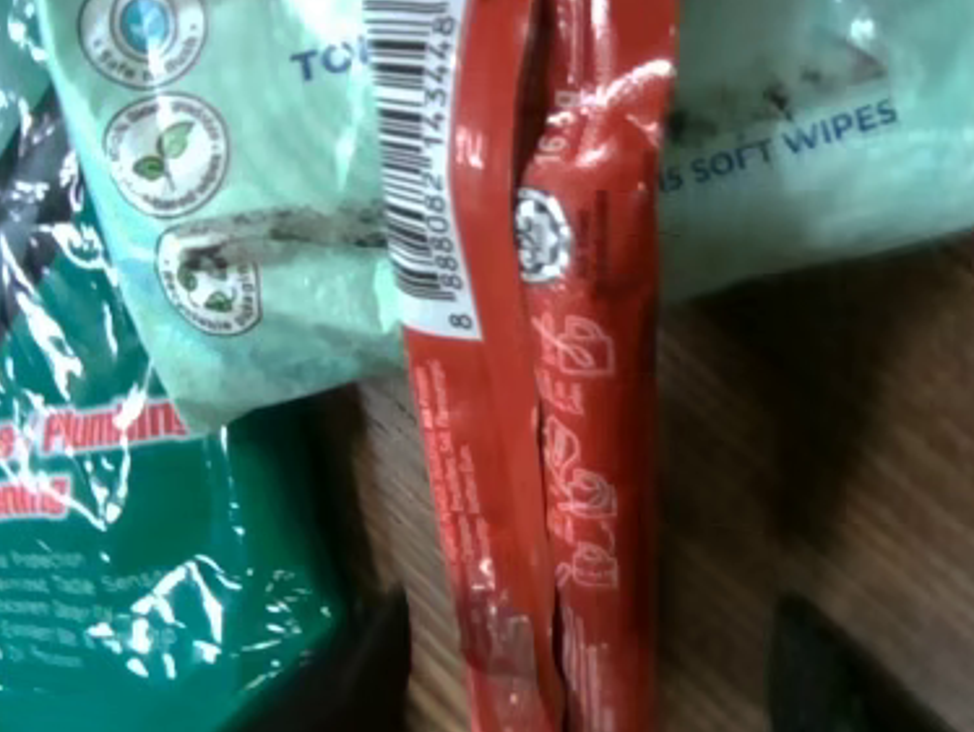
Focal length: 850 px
Measured left/right from the fingertips, the packet near 79,574 sits 8.4 centimetres left.
